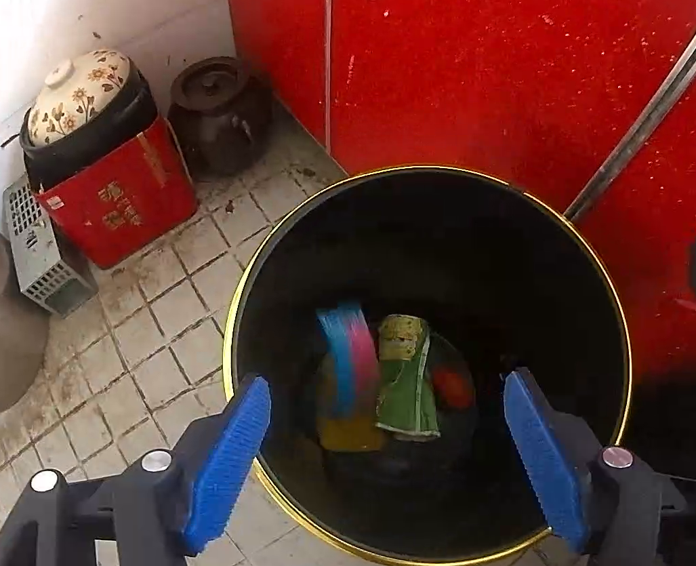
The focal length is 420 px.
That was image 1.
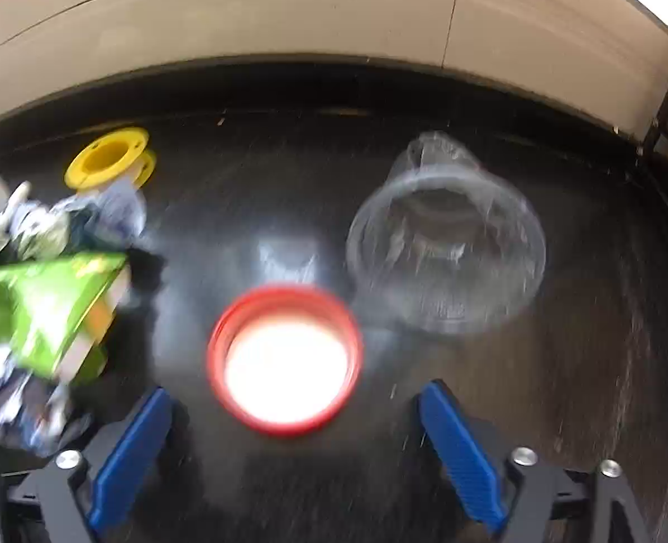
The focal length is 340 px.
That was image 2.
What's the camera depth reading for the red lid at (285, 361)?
About 11.7 centimeters.

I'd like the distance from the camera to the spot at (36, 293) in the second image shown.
About 8.8 centimeters.

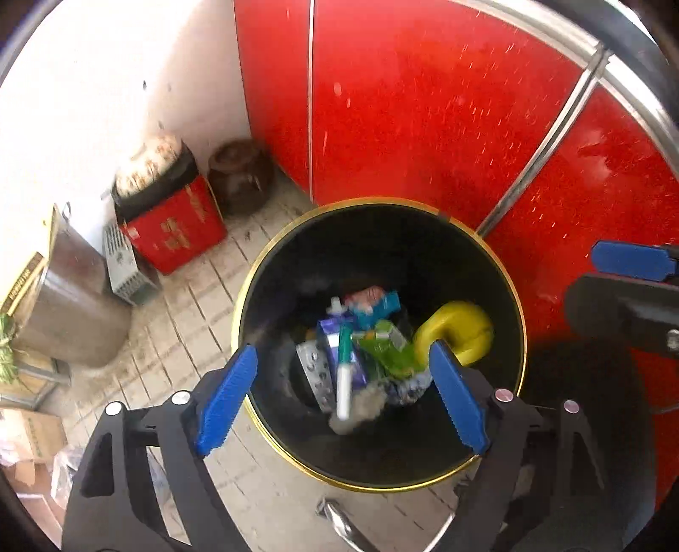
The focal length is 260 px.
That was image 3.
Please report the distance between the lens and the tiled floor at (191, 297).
About 69.2 centimeters.

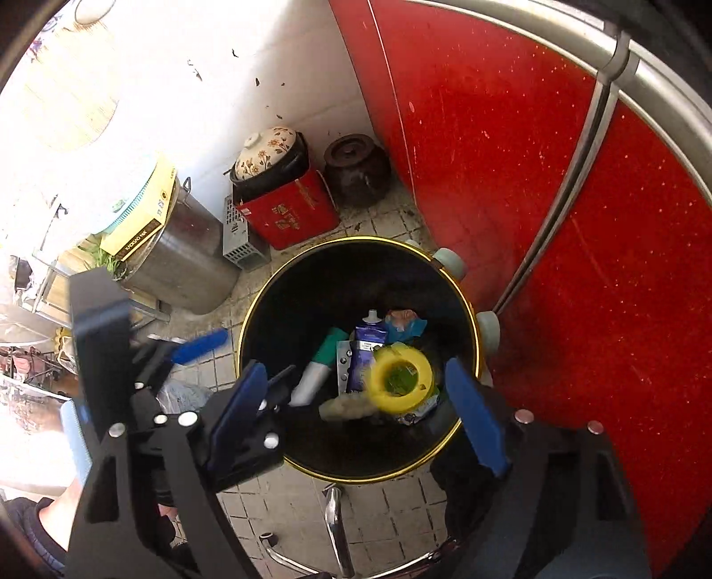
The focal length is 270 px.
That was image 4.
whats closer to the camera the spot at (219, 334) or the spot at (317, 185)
The spot at (219, 334).

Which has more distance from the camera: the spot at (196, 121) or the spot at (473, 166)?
The spot at (196, 121).

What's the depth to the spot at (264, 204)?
About 75.6 centimeters.

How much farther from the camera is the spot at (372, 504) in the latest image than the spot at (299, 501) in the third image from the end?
49.0 centimeters.

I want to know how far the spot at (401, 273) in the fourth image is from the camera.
About 33.3 centimeters.

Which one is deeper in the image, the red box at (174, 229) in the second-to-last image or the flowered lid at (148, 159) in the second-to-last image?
The red box.

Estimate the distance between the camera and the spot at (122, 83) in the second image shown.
About 19.5 centimeters.

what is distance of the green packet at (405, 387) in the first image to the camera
About 41.3 centimeters.

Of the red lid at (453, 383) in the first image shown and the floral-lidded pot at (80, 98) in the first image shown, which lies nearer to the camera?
The red lid.

